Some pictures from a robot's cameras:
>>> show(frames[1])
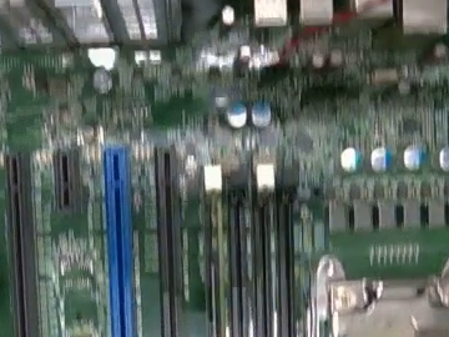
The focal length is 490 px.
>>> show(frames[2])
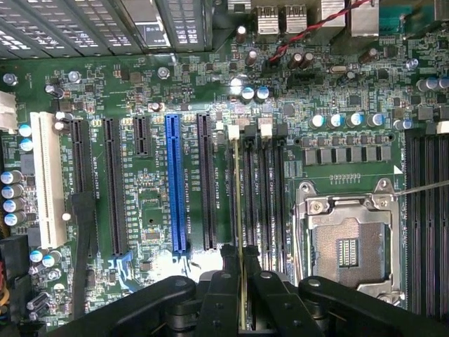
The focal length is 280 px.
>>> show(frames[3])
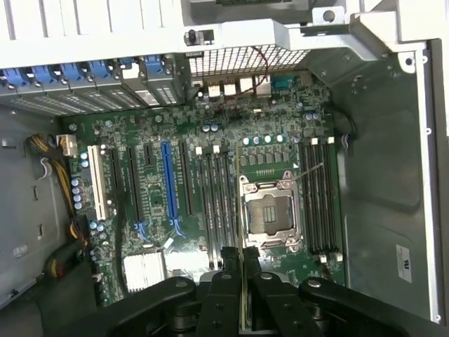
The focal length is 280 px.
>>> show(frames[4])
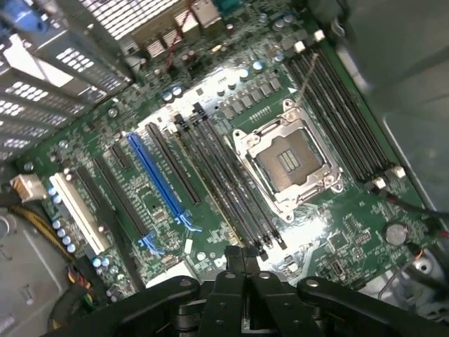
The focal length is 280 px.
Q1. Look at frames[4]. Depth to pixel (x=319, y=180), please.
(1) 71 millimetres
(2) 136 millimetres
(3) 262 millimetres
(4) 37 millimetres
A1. 3

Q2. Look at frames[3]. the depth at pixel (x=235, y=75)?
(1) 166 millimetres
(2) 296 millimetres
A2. 2

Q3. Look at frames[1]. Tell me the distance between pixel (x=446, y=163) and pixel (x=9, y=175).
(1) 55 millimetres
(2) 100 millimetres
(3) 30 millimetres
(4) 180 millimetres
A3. 4

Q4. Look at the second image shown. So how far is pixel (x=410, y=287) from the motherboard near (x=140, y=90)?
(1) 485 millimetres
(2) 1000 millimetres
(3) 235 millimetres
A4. 3

